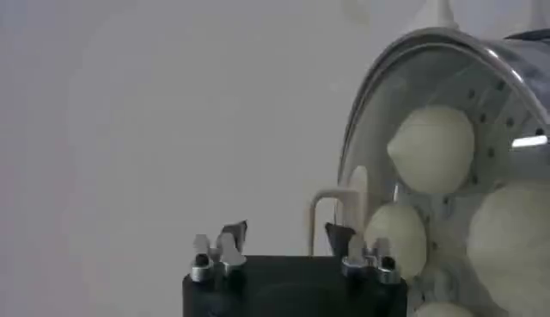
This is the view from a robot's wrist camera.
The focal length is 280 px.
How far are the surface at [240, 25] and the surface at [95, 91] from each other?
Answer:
roughly 0.286m
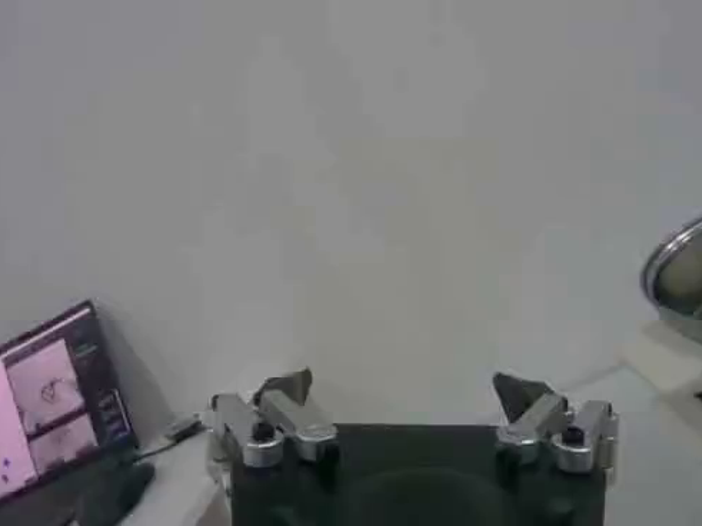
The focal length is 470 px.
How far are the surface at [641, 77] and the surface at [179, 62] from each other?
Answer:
roughly 0.632m
